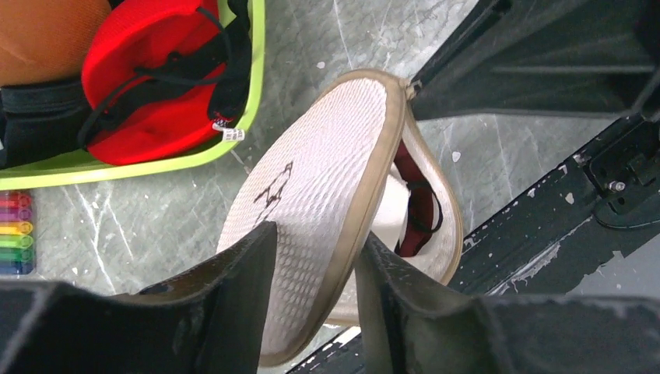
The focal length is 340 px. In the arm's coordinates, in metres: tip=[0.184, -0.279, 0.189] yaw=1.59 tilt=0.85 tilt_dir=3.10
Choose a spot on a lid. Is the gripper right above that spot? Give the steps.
Lid: at (327, 171)
Going straight down, the gripper lands at: (315, 228)
Offset right in the image ≈ 0.005 m
Offset up in the image ≈ 0.026 m
Image right, in the arm's axes = (cos(yaw), sin(yaw)) = (cos(1.59), sin(1.59)) = (-0.019, 1.000)
Image up, in the arm's axes = (-sin(yaw), cos(yaw)) = (-1.000, -0.019)
Move = offset right * image right + offset up * image up = 0.005 * (-0.019, 1.000) + 0.026 * (-1.000, -0.019) = (-0.026, 0.005) m
Goal = tip + move = (0.184, -0.279) + (-0.026, 0.005) = (0.158, -0.274) m
Length of the move = sqrt((-0.026)^2 + 0.005^2) = 0.026 m
Lined up (within 0.02 m)? 0.026 >= 0.02, so no
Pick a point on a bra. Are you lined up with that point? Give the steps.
Bra: at (412, 195)
Going straight down, the gripper lands at: (315, 228)
Offset right in the image ≈ 0.051 m
Offset up in the image ≈ 0.014 m
Image right, in the arm's axes = (cos(yaw), sin(yaw)) = (cos(1.59), sin(1.59)) = (-0.019, 1.000)
Image up, in the arm's axes = (-sin(yaw), cos(yaw)) = (-1.000, -0.019)
Move = offset right * image right + offset up * image up = 0.051 * (-0.019, 1.000) + 0.014 * (-1.000, -0.019) = (-0.015, 0.051) m
Goal = tip + move = (0.184, -0.279) + (-0.015, 0.051) = (0.169, -0.228) m
Length of the move = sqrt((-0.015)^2 + 0.051^2) = 0.053 m
Lined up (within 0.02 m)? 0.053 >= 0.02, so no
